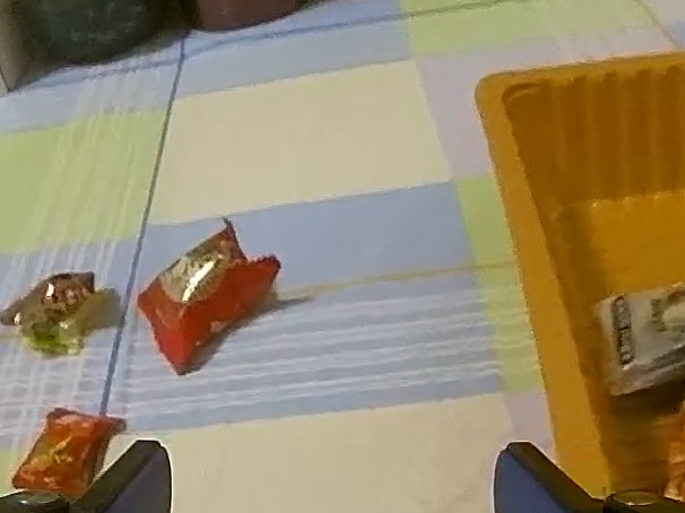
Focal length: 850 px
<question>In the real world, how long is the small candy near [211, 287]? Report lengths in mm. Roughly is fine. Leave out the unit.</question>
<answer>56</answer>
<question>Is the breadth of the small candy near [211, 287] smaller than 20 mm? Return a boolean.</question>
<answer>false</answer>
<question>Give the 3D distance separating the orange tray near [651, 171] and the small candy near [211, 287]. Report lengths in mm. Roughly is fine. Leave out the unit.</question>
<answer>220</answer>
